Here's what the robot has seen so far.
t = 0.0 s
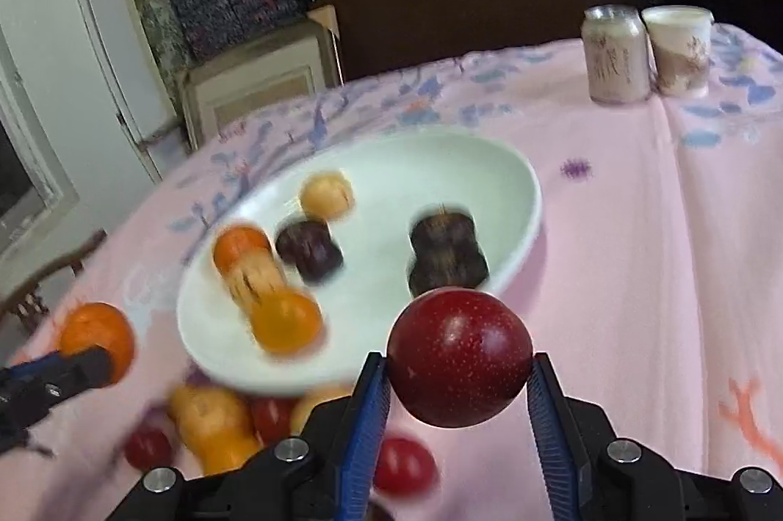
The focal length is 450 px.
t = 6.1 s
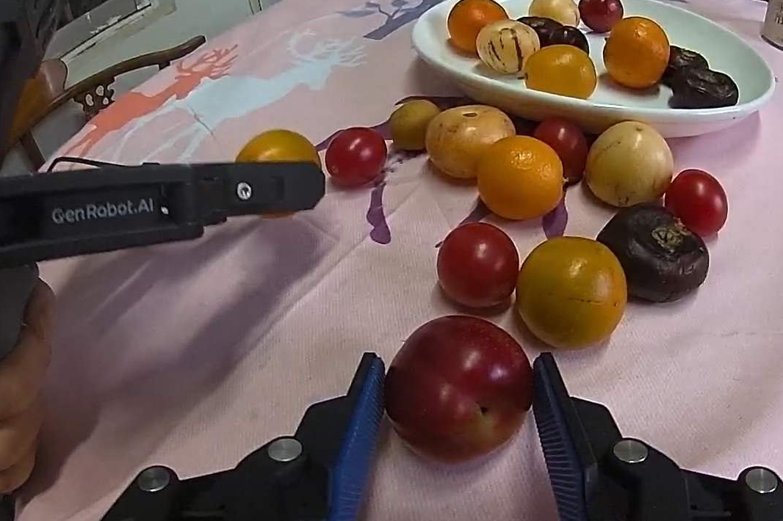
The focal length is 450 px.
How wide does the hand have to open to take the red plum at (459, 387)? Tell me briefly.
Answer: Somewhere near 3.9 centimeters.
